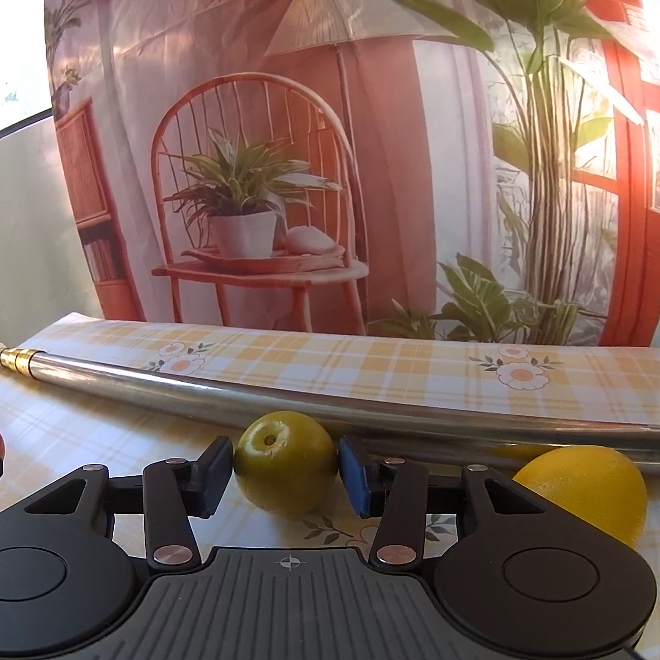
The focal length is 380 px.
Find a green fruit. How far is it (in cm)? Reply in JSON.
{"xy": [285, 460], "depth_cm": 13.1}
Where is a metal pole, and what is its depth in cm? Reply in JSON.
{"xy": [404, 410], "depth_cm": 17.8}
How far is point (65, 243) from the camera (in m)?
1.033
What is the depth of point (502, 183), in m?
0.415
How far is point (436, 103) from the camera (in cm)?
40.0
